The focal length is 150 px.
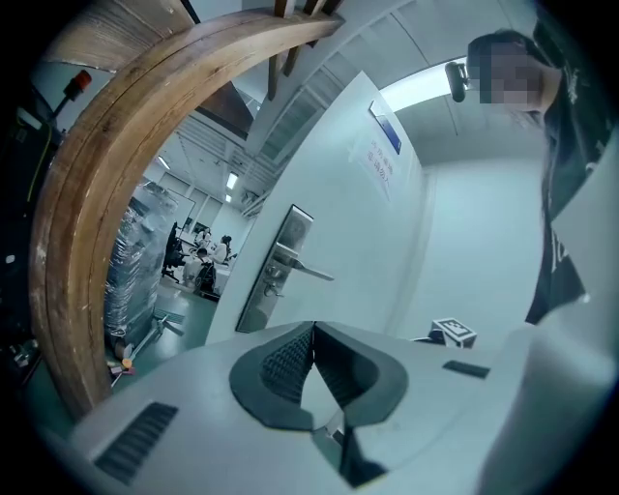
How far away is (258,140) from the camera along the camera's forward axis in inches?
72.61

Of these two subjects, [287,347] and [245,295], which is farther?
[245,295]

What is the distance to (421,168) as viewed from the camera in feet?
2.802

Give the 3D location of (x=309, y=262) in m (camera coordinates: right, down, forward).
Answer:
(-0.005, 0.037, 0.377)

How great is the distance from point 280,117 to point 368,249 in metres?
1.807

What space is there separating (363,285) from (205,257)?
9.373 ft

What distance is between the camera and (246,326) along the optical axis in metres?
0.298

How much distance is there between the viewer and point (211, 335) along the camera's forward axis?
0.257 metres

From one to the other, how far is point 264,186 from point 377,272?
362.5 cm

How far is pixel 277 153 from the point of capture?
220.5 cm

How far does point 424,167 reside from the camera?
96.5cm

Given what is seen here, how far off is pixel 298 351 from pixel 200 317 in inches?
84.33

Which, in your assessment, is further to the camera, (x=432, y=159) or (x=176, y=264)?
(x=176, y=264)

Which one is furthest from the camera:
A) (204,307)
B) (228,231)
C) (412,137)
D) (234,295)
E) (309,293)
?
(228,231)

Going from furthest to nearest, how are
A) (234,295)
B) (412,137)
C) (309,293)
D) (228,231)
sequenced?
(228,231)
(412,137)
(309,293)
(234,295)

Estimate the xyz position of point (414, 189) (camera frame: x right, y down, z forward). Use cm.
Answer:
(65.1, -36.8, 77.2)

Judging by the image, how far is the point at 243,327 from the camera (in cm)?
29.5

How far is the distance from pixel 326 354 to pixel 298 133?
7.500ft

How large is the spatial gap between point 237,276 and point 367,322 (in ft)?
1.936

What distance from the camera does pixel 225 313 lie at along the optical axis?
0.273m

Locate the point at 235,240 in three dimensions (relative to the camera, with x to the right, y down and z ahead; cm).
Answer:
(-210.2, -22.6, 380.8)

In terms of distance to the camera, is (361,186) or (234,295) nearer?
(234,295)

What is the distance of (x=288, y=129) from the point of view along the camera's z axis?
1.642m
